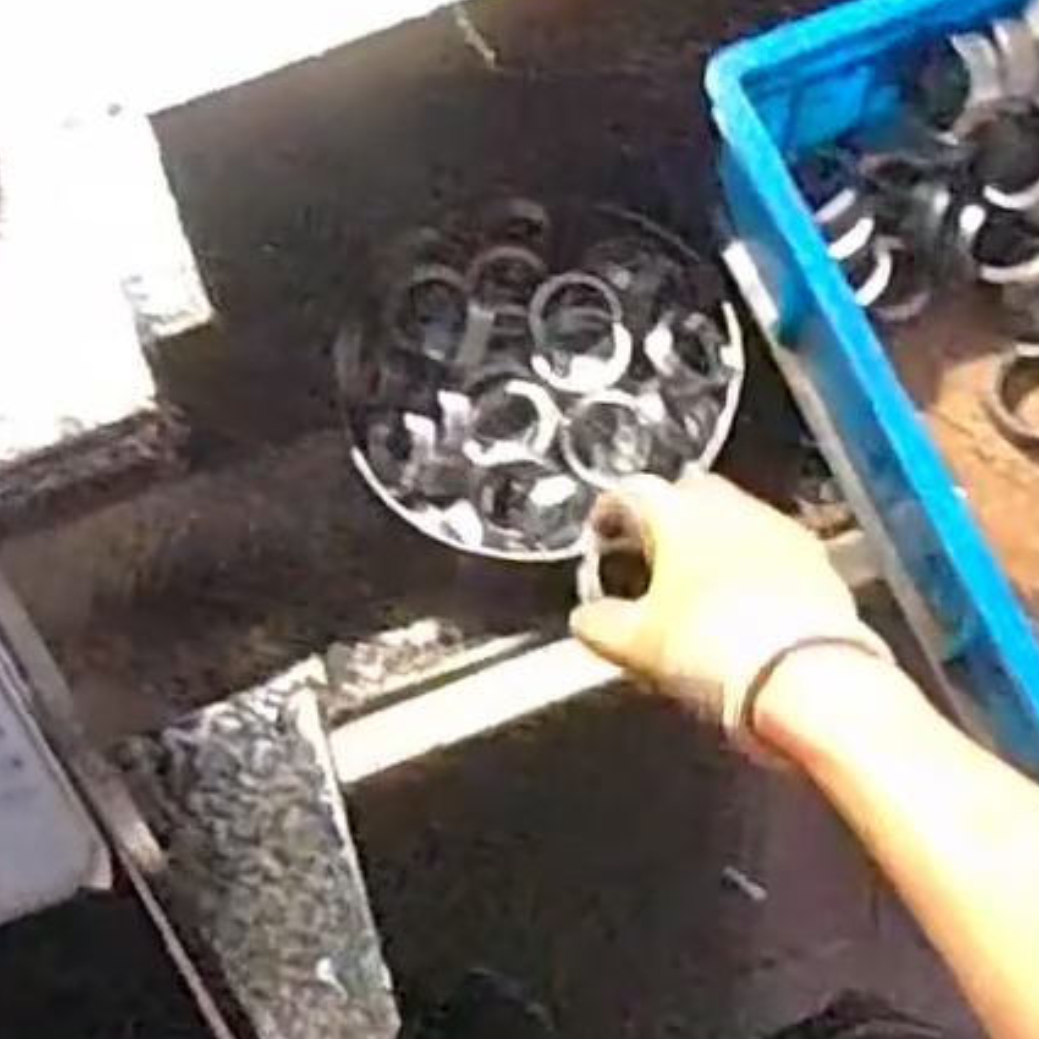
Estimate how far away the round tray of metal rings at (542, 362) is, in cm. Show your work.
Edges: (335, 377), (748, 377)
True span ≈ 20.6 cm
Apparent span = 748 - 335 = 413 px
Focal length ≈ 1640 px
Distance from the camera = focal length * true span / apparent span = 1640 * 20.6 / 413 = 81.8 cm
